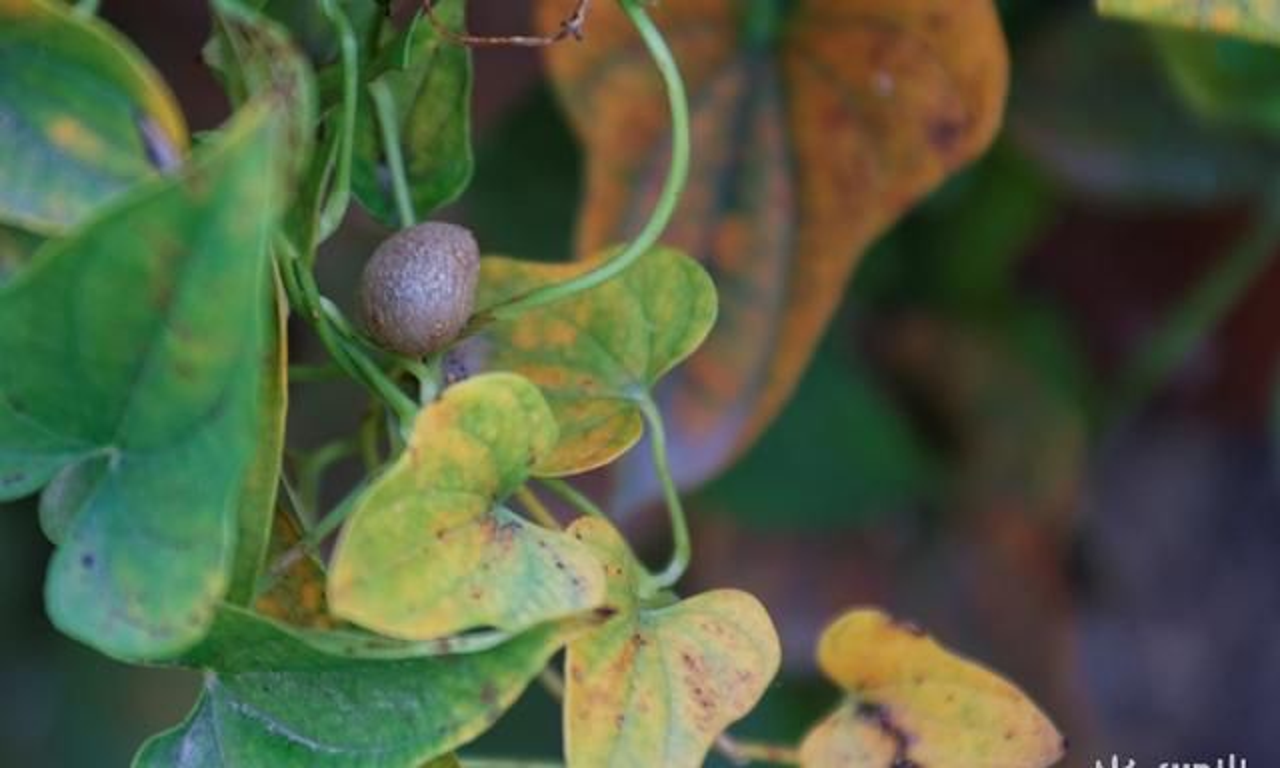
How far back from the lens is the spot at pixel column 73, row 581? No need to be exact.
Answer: 11 inches
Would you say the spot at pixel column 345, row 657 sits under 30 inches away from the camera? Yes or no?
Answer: Yes
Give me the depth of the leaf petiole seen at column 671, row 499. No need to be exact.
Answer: 13 inches
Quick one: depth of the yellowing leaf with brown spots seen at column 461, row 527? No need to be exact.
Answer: 11 inches
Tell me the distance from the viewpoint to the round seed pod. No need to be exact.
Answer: 12 inches
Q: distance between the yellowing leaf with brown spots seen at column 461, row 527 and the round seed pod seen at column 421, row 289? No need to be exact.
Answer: 1 inch
